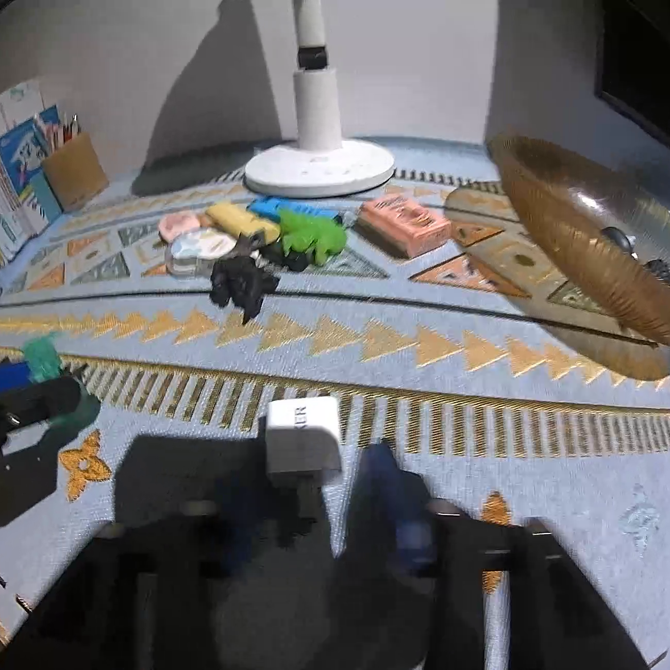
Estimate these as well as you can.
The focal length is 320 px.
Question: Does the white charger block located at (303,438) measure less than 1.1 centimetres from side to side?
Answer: No.

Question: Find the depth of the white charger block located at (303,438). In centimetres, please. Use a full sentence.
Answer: The estimated depth of the white charger block located at (303,438) from the camera is 11 centimetres.

